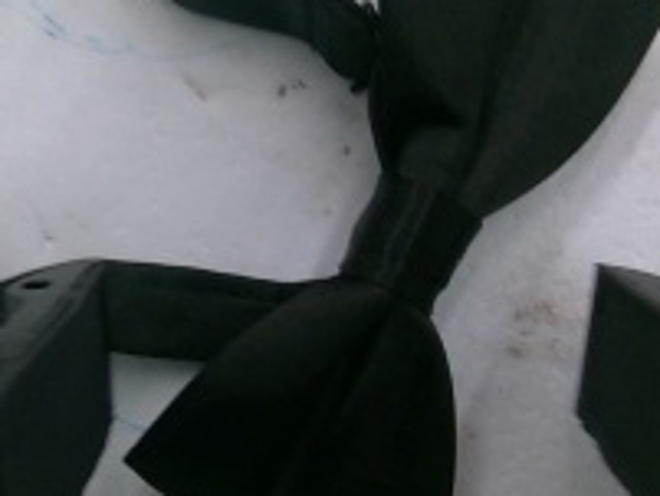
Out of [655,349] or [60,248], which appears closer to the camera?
[655,349]

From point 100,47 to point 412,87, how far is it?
59mm

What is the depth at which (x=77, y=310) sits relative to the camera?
83 mm

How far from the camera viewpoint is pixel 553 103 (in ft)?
0.351

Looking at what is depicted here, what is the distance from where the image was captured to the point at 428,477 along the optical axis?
103mm

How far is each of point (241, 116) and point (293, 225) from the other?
0.069 feet

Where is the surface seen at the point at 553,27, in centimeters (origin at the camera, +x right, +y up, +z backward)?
(3.2, 3.2, -10.6)

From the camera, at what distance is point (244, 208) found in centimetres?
11.8

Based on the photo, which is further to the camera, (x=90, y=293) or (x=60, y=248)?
(x=60, y=248)

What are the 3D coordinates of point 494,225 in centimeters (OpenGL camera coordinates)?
(2.6, 0.4, -11.6)

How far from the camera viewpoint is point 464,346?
113mm

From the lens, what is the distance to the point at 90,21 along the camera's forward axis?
12.5cm

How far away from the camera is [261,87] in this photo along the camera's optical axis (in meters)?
0.122

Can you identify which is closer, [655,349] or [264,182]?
[655,349]

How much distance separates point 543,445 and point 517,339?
0.016 metres

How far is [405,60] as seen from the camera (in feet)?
0.321

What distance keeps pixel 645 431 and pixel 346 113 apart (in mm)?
66

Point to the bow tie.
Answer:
(385, 287)
